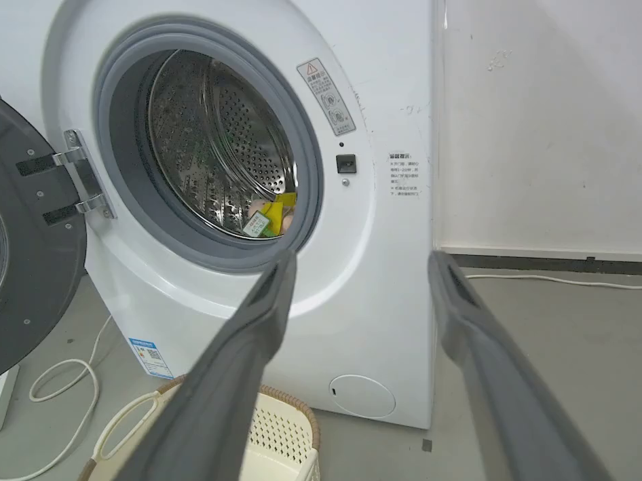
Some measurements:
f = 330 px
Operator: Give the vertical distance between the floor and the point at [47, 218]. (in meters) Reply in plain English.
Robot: It's 0.444 metres up.
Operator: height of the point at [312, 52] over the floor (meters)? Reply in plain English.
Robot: It's 0.597 metres up.
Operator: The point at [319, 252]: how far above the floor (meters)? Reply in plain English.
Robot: Its height is 0.362 metres.
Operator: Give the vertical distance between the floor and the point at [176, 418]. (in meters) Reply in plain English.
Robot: Its height is 0.538 metres.
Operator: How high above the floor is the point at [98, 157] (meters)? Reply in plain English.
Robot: Its height is 0.506 metres.
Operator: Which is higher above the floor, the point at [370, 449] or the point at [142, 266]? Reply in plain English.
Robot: The point at [142, 266] is higher.
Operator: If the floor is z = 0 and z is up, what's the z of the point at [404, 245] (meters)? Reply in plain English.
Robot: Its height is 0.389 metres.
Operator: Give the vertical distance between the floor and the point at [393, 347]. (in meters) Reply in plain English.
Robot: It's 0.220 metres up.
